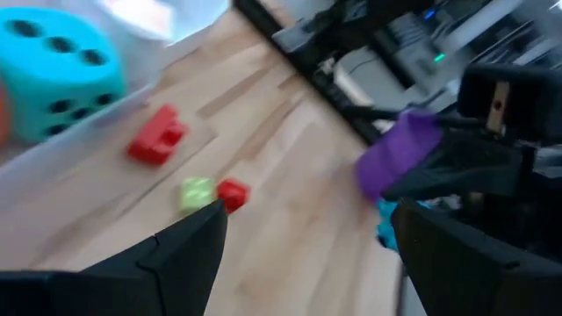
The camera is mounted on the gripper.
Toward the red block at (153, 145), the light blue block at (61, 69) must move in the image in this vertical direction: down.
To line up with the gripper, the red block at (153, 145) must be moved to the right in this image.
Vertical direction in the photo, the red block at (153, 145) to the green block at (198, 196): down.
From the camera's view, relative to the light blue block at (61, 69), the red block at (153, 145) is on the right.
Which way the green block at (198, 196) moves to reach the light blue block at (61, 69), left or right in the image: left.
